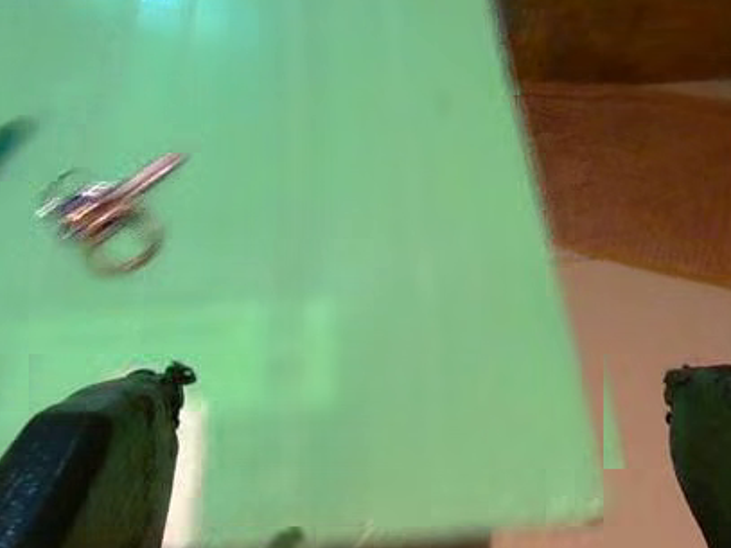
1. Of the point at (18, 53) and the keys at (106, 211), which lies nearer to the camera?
the keys at (106, 211)
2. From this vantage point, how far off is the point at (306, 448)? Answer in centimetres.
20.2 centimetres
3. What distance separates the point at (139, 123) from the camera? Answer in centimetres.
28.9 centimetres
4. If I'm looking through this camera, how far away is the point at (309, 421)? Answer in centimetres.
20.7 centimetres
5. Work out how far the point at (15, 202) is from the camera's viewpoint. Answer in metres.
0.267 metres
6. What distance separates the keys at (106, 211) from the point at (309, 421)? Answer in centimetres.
11.4 centimetres
